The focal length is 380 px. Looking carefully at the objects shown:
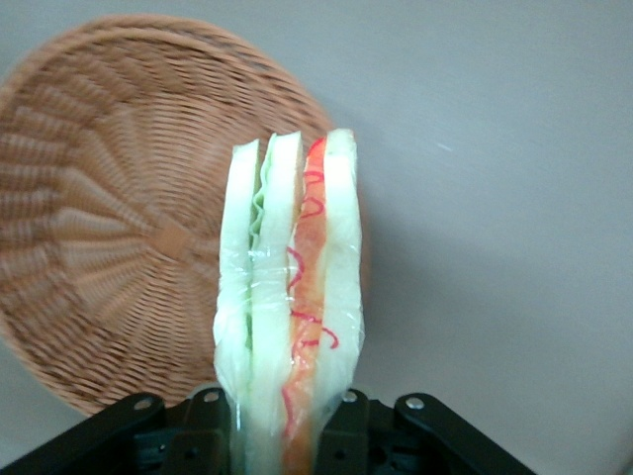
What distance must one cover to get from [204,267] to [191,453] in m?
0.224

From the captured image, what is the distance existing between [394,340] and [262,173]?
0.673 feet

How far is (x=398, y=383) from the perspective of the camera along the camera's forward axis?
30.6 centimetres

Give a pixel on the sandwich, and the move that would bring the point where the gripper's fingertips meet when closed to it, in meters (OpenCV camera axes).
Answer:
(289, 296), offset (0.003, -0.036, -0.043)

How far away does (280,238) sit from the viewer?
0.128 meters

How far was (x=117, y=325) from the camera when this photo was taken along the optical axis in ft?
1.044

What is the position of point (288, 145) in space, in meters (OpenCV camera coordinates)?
(-0.012, -0.036, 0.144)

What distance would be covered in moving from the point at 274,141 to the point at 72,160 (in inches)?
9.04

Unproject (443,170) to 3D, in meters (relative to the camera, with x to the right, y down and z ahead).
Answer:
(0.089, -0.051, 0.274)

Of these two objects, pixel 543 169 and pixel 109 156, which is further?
pixel 109 156

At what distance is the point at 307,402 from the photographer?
11.0cm

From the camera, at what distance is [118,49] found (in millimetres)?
244

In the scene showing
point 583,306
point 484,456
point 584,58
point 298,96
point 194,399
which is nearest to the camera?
point 484,456

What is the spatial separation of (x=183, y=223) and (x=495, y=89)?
244mm

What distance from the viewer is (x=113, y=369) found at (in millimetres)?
307

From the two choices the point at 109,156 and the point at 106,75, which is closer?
the point at 106,75

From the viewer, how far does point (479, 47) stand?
257 millimetres

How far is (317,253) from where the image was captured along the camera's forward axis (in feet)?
0.412

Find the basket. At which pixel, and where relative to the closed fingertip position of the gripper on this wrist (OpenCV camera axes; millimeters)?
(119, 198), offset (-145, -87, 137)
